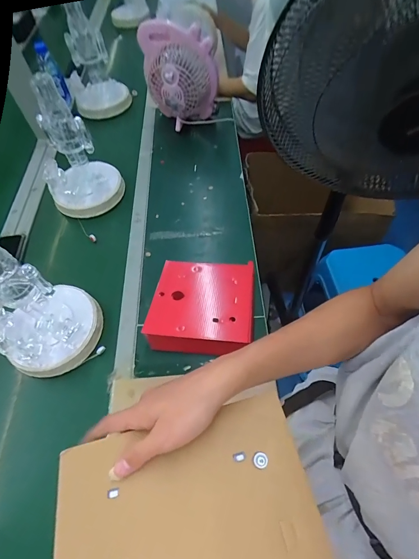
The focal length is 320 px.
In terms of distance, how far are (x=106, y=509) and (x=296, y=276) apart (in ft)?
3.725

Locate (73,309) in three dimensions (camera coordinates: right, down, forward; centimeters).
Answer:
(-32.1, 7.1, 74.5)

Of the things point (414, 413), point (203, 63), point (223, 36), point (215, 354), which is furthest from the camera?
point (223, 36)

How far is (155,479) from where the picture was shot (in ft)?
0.960

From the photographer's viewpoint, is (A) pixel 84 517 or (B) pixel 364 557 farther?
(B) pixel 364 557

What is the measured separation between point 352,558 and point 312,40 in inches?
22.26

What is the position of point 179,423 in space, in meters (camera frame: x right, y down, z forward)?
(-0.027, 0.127, 0.280)

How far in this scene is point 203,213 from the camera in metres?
0.956

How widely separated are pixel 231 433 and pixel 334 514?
19.1 centimetres

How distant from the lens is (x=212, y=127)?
1.217 m

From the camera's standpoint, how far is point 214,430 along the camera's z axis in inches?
12.67

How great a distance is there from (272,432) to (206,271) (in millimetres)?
508

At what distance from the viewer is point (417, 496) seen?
21.6 cm

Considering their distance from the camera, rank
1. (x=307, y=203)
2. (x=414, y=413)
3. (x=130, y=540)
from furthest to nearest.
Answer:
(x=307, y=203) → (x=130, y=540) → (x=414, y=413)

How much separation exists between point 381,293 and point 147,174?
0.920 m

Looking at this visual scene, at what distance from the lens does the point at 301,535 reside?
0.275 meters

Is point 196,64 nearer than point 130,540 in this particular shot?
No

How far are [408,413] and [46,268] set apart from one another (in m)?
0.980

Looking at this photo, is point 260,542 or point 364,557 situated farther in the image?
point 364,557

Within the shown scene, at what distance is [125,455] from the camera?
11.36 inches

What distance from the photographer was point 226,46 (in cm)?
200.6

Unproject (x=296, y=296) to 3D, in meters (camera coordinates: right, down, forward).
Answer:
(0.373, 0.074, 1.359)

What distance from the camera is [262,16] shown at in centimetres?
136.1
